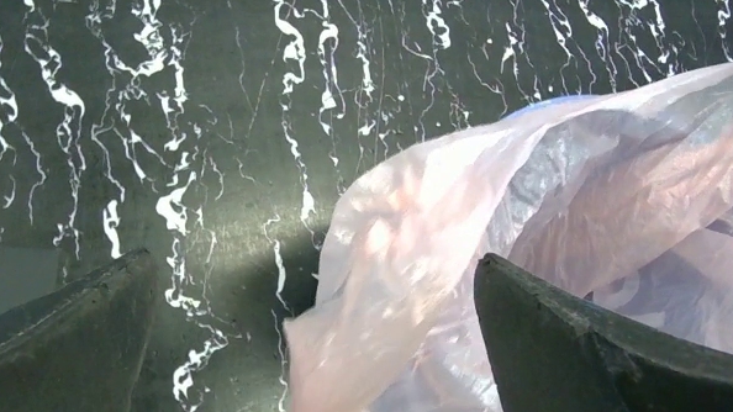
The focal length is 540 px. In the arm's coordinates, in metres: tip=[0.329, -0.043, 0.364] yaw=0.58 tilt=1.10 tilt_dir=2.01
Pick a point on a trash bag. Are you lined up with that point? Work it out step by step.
Trash bag: pixel (660, 195)
Spot straight below the gripper: (213, 291)
Gap right in the image ≈ 0.213 m
Gap up in the image ≈ 0.046 m
Image right, in the arm's axes = (cos(yaw), sin(yaw)) = (cos(0.58), sin(0.58)) = (0.836, 0.548)
Image up, in the arm's axes = (-sin(yaw), cos(yaw)) = (-0.548, 0.836)
Move = gap right × image right + gap up × image up = 0.213 × (0.836, 0.548) + 0.046 × (-0.548, 0.836) = (0.153, 0.155) m
Goal = tip + move = (0.329, -0.043) + (0.153, 0.155) = (0.482, 0.112) m
Length of the move = √(0.153² + 0.155²) = 0.218 m
Lined up (within 0.02 m)? 0.218 ≥ 0.02, so no
